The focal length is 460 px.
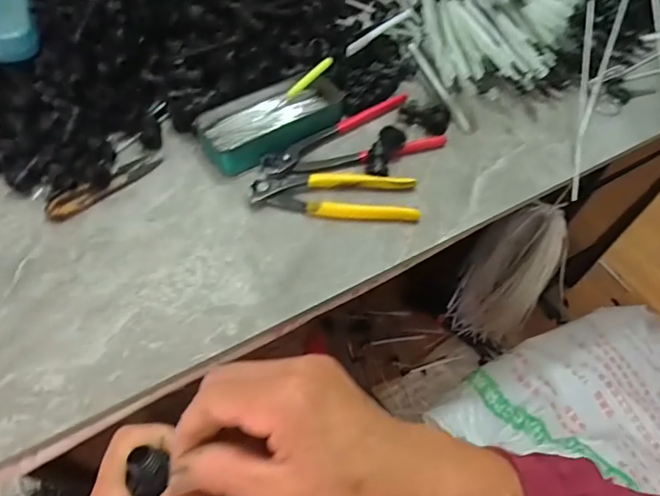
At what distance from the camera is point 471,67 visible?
526 millimetres

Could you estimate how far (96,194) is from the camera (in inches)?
17.77

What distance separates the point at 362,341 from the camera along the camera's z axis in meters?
1.26

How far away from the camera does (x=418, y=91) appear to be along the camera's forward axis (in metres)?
0.58

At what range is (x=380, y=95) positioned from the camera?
1.756 ft

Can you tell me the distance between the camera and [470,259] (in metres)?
1.05

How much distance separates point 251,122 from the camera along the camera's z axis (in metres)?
0.50

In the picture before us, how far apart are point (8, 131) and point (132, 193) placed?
0.482ft

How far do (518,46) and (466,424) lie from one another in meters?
0.52

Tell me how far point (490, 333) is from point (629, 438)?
39.7cm

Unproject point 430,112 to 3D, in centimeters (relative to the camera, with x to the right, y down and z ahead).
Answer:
(11.3, -15.3, 51.7)

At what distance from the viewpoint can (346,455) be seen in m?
0.21

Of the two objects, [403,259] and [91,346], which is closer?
[91,346]

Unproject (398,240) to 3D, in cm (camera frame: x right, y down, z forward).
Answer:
(6.5, -0.7, 43.5)

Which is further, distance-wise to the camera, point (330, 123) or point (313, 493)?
point (330, 123)

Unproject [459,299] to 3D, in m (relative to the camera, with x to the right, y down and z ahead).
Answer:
(0.318, 0.127, 1.128)

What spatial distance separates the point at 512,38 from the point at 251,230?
15.45 inches

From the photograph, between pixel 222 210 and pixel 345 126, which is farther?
pixel 345 126

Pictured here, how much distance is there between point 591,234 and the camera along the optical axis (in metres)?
1.47

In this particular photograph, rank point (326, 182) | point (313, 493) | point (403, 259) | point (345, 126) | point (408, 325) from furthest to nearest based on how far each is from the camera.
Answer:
1. point (408, 325)
2. point (345, 126)
3. point (326, 182)
4. point (403, 259)
5. point (313, 493)

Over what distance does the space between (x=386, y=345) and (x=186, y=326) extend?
859mm

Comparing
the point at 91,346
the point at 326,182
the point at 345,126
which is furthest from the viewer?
the point at 345,126

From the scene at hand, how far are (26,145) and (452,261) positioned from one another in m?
0.89
